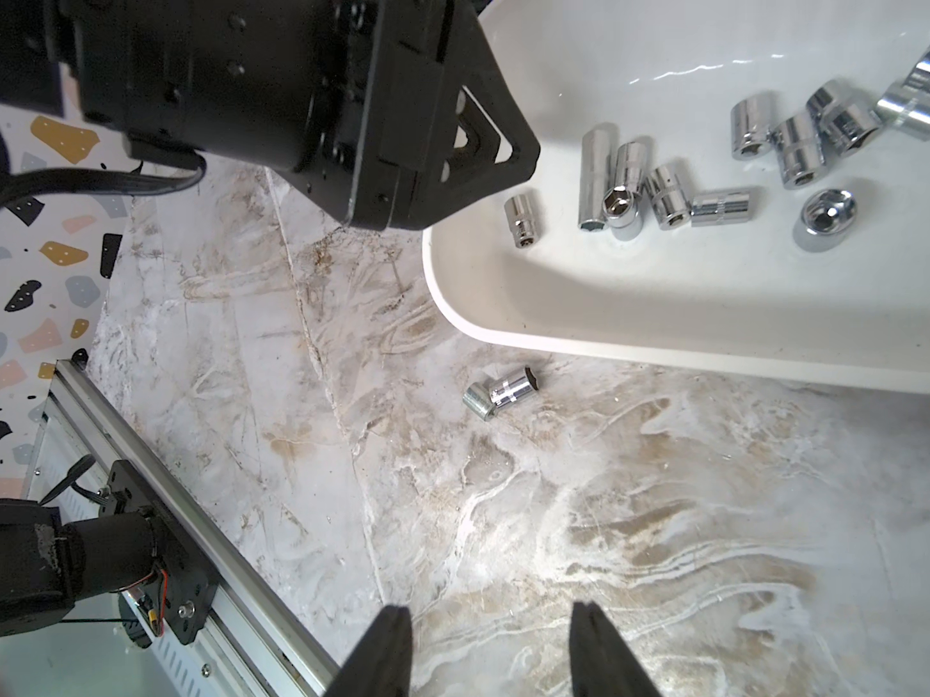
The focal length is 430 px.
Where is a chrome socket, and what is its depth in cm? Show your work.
Location: (840, 107)
Edges: (822, 86), (866, 143)
Size in pixels = √((866 - 822)² + (143 - 86)²) = 72 px
Actual size ≈ 3.1 cm
Depth = focal length · actual size / size in pixels = 430 · 3.1 / 72 = 18.5 cm
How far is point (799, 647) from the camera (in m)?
0.191
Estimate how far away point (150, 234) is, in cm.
47.3
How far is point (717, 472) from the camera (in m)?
0.211
